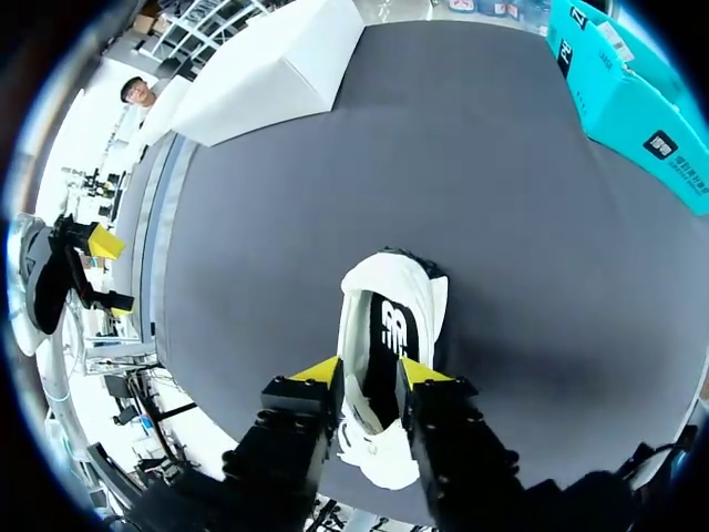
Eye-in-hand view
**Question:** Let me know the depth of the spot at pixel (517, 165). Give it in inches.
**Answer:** Its depth is about 8.5 inches.

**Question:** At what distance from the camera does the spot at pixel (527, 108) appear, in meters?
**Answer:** Estimated at 0.205 meters.

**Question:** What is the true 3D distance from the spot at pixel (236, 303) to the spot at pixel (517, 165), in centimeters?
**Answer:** 45.9 centimeters or so.

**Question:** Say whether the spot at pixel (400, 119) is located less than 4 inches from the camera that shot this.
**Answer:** No.

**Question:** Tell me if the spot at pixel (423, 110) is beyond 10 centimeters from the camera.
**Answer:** Yes.

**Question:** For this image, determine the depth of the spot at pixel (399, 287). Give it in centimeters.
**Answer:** The depth is 15.5 centimeters.

